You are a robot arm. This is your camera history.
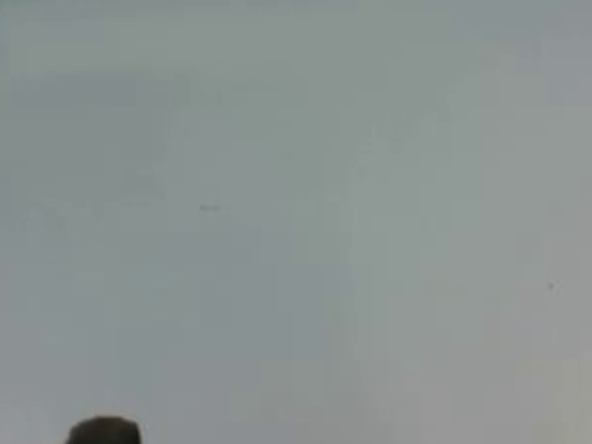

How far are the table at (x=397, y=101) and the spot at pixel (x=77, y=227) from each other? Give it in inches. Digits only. 5.9
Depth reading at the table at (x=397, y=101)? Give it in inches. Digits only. 20.6
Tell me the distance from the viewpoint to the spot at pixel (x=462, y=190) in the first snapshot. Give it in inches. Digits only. 19.5
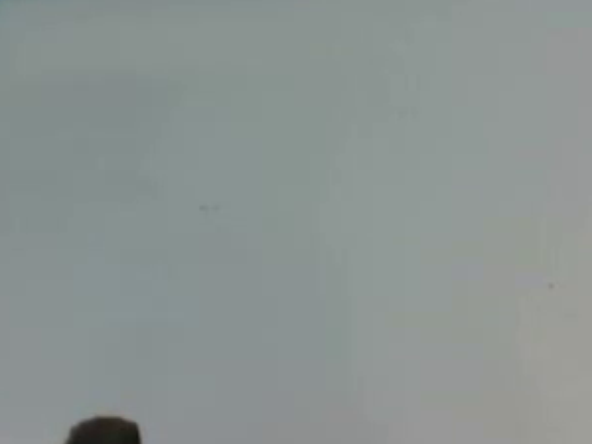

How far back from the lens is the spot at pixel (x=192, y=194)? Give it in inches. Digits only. 19.2
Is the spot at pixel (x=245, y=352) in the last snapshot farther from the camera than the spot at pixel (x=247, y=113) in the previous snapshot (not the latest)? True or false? false
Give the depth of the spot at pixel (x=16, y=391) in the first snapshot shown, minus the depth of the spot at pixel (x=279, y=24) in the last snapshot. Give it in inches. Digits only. -4.8
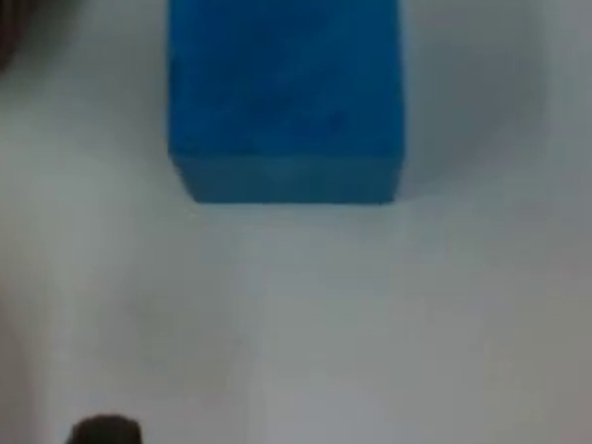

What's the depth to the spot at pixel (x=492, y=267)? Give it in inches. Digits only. 11.4
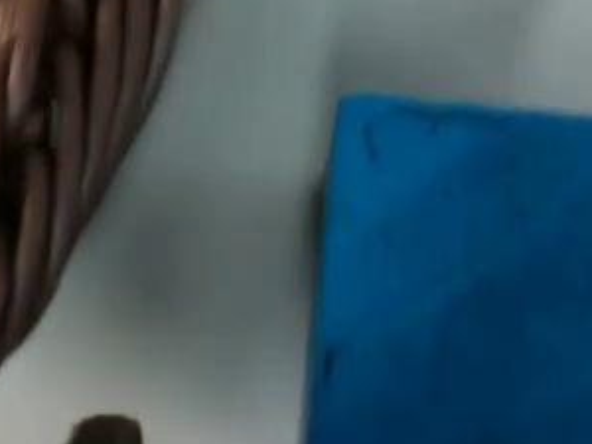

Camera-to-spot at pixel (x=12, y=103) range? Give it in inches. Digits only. 4.7
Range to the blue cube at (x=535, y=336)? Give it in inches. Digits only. 5.4
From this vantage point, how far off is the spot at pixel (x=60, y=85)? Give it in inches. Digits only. 4.8
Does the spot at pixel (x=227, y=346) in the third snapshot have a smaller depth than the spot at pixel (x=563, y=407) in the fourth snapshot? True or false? false
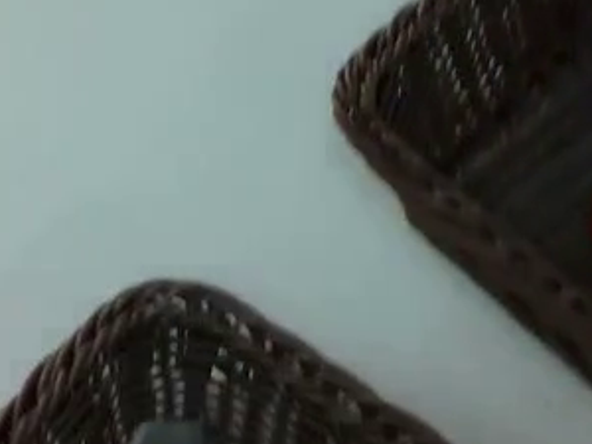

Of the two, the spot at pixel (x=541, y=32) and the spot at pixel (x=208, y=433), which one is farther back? spot at pixel (x=541, y=32)
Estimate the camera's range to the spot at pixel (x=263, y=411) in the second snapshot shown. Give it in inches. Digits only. 16.9
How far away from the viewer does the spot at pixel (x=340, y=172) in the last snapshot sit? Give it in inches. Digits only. 20.5
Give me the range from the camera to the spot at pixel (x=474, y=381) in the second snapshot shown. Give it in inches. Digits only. 17.4
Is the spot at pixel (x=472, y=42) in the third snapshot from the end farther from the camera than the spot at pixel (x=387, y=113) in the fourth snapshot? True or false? true
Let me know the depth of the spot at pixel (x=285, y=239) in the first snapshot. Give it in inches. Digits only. 18.7
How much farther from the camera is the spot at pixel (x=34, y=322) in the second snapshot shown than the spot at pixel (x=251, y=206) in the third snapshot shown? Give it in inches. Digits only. 6.0
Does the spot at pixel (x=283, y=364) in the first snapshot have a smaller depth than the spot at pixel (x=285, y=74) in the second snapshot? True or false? true
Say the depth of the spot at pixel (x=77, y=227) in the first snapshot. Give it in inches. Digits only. 18.7
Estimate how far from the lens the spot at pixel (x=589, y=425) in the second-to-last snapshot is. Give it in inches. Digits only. 5.3
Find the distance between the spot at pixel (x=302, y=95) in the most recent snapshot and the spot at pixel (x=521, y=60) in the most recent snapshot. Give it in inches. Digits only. 3.8
